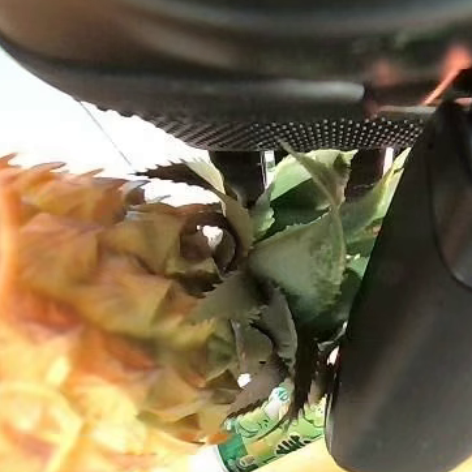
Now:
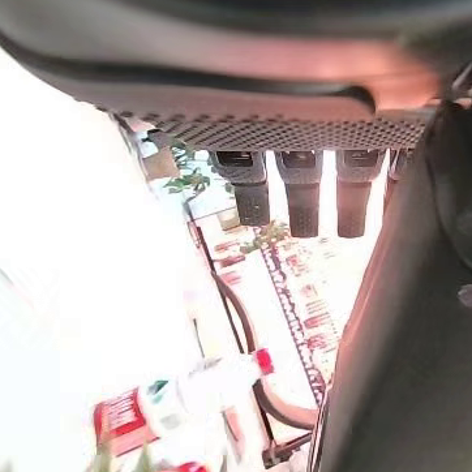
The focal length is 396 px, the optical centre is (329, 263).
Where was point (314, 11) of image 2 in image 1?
on the gripper
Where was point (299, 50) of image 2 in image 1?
moved
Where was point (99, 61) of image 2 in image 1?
on the gripper
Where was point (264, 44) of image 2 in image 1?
moved
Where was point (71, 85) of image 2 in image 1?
on the gripper
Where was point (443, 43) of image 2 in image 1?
on the gripper
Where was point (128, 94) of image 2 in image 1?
on the gripper
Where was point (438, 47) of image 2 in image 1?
on the gripper
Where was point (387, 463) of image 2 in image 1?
on the gripper
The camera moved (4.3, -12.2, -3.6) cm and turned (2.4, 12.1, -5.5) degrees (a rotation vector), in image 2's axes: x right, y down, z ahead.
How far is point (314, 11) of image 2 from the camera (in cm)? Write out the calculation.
Same point in image 1: it moves with the camera, so can't triangulate
Depth by eye ≈ 4.4 cm
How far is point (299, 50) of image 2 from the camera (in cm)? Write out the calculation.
Same point in image 1: it moved, so can't triangulate
Depth by eye ≈ 4.8 cm
